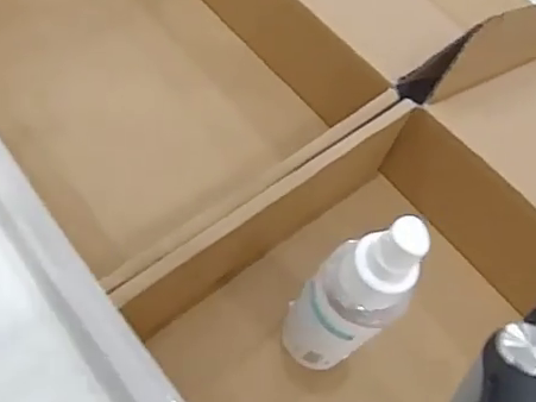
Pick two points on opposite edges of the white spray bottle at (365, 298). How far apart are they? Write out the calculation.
Actual size ≈ 3.9 cm
Edges: (327, 255), (390, 325)
Apparent size = sqrt((390 - 327)^2 + (325 - 255)^2) = 94 px
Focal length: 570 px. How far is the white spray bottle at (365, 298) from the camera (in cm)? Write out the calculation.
Depth = focal length * actual size / apparent size = 570 * 3.9 / 94 = 23.6 cm
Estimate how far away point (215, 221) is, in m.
0.28
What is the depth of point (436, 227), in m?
0.36
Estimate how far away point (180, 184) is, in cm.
35.9
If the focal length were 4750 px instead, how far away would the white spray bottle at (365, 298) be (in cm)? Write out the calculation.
Depth = focal length * actual size / apparent size = 4750 * 3.9 / 94 = 197.1 cm
